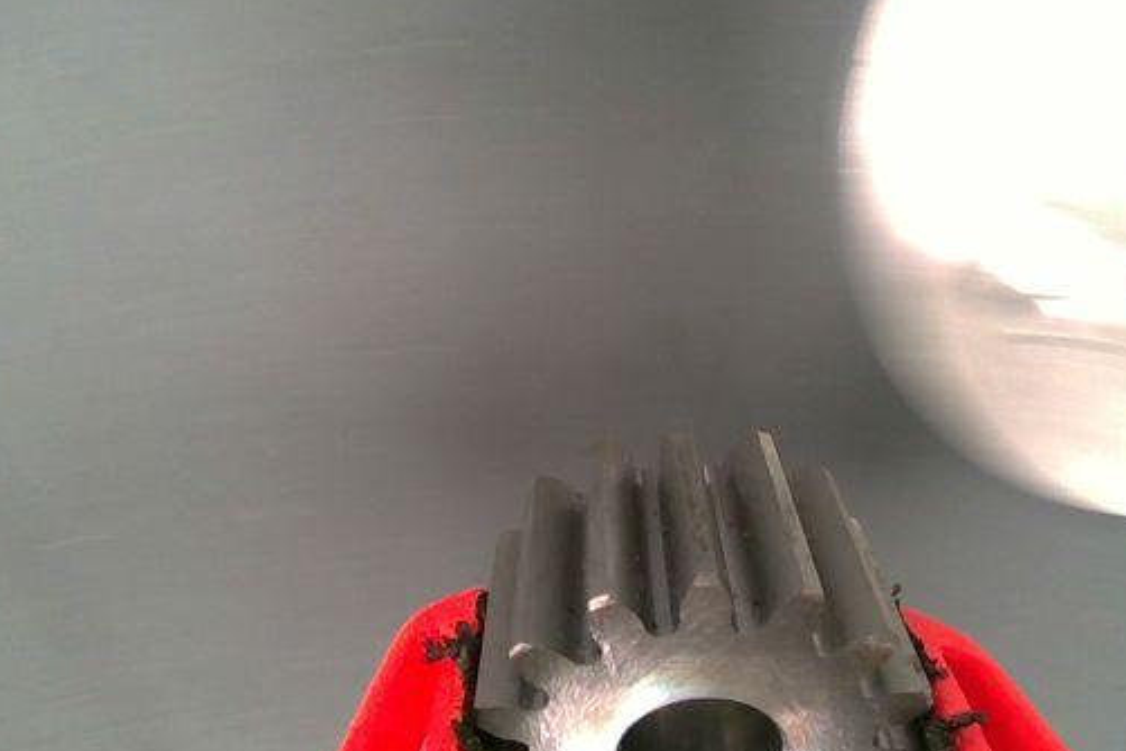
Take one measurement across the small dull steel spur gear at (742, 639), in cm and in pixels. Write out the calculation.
Real size ≈ 3.8 cm
Edge pixels: (482, 727), (886, 592)
Size in pixels = √((886 - 482)² + (727 - 592)²) = 426 px
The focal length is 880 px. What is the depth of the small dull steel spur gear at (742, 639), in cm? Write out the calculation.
Depth = focal length × real size / size in pixels = 880 × 3.8 / 426 = 7.8 cm
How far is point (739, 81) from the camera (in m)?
0.13
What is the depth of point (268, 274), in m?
0.14
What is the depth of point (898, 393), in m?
0.15
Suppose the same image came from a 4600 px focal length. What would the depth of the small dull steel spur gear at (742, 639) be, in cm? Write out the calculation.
Depth = focal length × real size / size in pixels = 4600 × 3.8 / 426 = 41.0 cm
